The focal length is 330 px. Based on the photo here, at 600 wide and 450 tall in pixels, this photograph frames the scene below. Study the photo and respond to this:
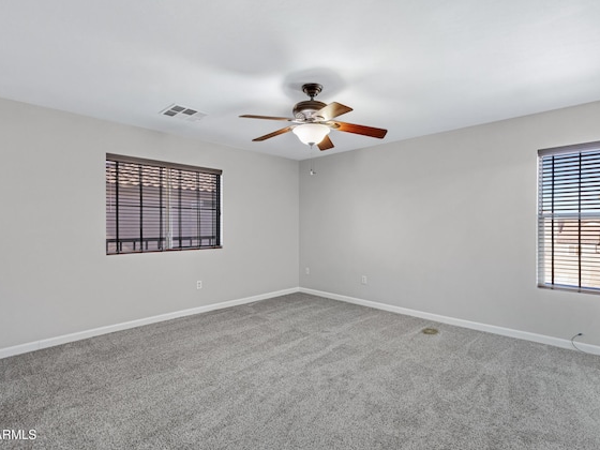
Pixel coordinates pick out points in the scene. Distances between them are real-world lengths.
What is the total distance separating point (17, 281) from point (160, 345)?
4.76 ft

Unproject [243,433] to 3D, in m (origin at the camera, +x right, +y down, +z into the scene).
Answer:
(-0.34, 1.25, 1.98)

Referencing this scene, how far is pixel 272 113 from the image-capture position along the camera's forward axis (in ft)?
11.4

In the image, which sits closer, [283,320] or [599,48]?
[599,48]

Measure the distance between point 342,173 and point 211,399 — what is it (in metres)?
3.77

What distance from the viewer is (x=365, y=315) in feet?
14.5

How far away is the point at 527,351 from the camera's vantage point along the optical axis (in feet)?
10.4

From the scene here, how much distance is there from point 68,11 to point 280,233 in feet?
13.5

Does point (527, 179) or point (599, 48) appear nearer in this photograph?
point (599, 48)

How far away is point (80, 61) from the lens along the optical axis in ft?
7.88

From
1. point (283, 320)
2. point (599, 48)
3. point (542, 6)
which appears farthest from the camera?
point (283, 320)

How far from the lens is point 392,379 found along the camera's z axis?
2635 millimetres

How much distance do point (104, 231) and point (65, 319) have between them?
0.97m

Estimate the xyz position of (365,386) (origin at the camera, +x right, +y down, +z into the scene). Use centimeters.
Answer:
(51, 124, 253)

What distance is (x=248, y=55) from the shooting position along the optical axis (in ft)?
7.55

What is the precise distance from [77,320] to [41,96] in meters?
2.24

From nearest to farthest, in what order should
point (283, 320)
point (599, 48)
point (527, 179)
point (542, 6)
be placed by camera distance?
point (542, 6)
point (599, 48)
point (527, 179)
point (283, 320)

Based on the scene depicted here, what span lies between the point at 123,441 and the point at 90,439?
0.20m

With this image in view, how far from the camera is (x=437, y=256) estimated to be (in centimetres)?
420

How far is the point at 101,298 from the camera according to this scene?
12.1ft

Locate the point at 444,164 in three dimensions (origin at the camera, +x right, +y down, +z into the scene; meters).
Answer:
(1.81, -0.76, 4.13)

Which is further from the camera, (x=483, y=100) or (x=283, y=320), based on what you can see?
(x=283, y=320)

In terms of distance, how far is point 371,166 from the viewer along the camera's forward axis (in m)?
4.88
